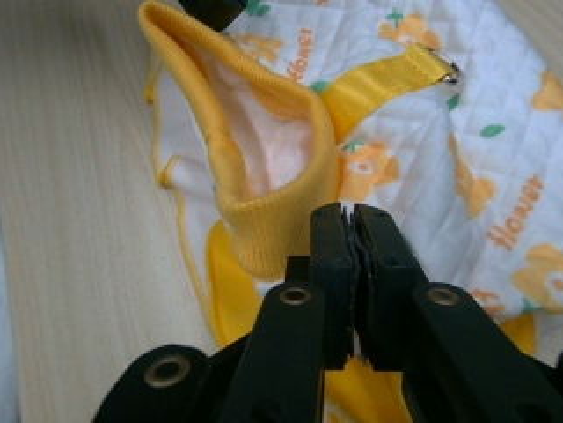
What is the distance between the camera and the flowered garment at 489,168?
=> 127 millimetres
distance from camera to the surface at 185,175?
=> 182 millimetres
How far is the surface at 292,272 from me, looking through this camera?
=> 86 millimetres
